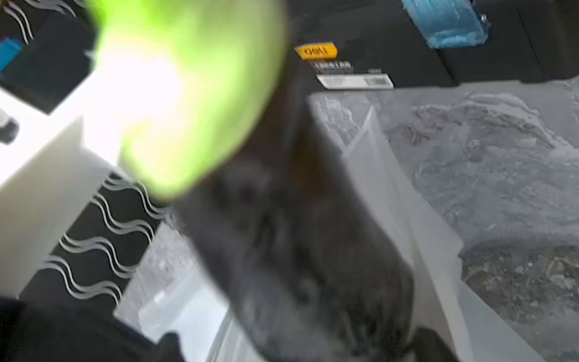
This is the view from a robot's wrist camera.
Please report the distance between the lens and the spot at <498, 333>.
(A) 13.8 centimeters (B) 26.9 centimeters (C) 52.3 centimeters
Answer:
(B) 26.9 centimeters
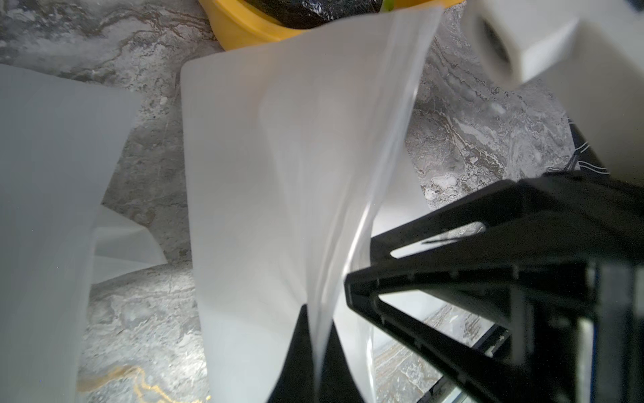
Please report the distance between the lens and the spot at <257, 364>.
(A) 17.1 centimeters (B) 24.5 centimeters (C) 11.9 centimeters
Answer:
(A) 17.1 centimeters
